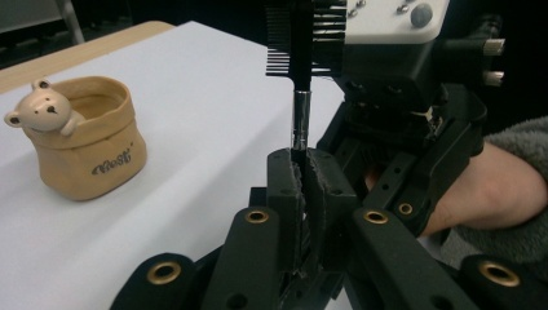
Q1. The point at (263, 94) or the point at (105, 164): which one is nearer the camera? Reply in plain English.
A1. The nearer one is the point at (105, 164).

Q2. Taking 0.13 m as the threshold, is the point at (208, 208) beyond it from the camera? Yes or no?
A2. Yes

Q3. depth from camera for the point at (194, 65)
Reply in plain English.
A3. The depth is 0.445 m.

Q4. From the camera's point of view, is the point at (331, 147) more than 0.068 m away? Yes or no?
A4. Yes

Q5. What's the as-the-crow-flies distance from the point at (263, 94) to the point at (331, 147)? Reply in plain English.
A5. approx 0.260 m

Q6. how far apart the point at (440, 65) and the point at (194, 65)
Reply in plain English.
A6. 0.391 m

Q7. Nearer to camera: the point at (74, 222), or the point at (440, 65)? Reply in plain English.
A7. The point at (440, 65), I think.

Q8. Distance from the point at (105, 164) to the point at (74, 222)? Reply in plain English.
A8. I get 0.054 m.

